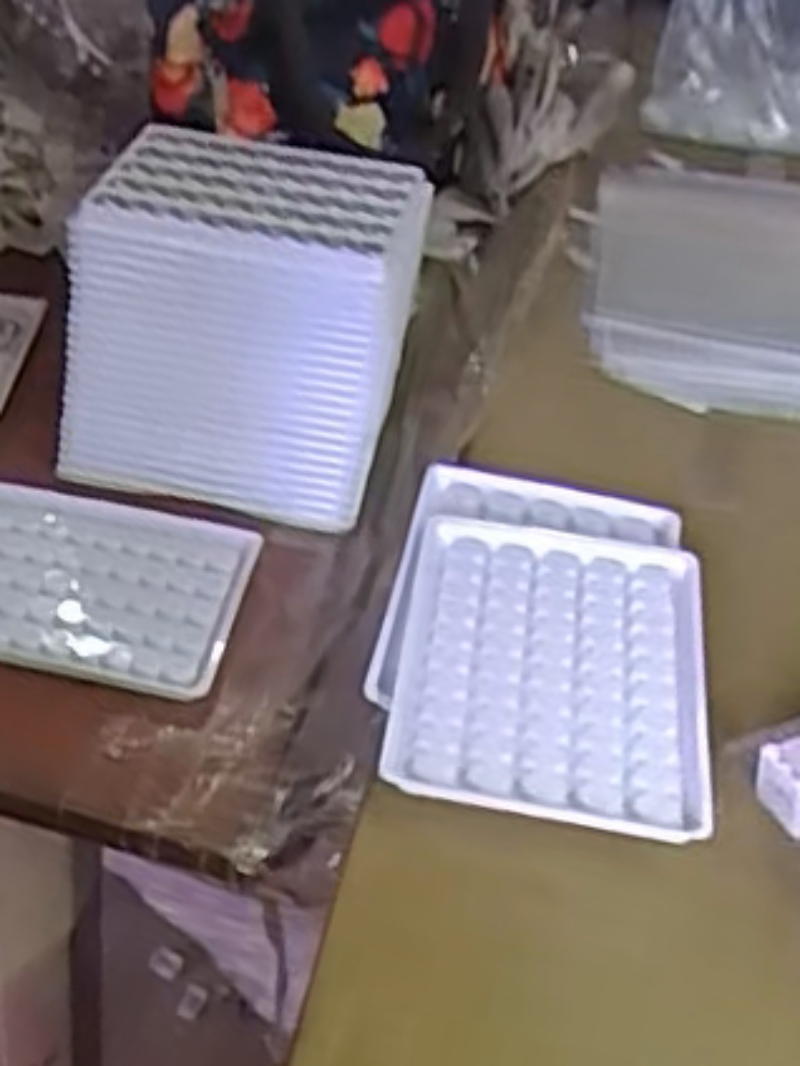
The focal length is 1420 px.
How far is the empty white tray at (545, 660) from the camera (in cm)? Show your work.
Edges: (381, 748), (711, 748)
True span ≈ 10.5 cm
Apparent span = 711 − 381 = 330 px
Distance = focal length × true span / apparent span = 1420 × 10.5 / 330 = 45.2 cm
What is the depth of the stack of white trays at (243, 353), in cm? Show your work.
Edges: (264, 141), (191, 502)
True span ≈ 15.1 cm
Apparent span = √((264 − 191)² + (502 − 141)²) = 368 px
Distance = focal length × true span / apparent span = 1420 × 15.1 / 368 = 58.3 cm
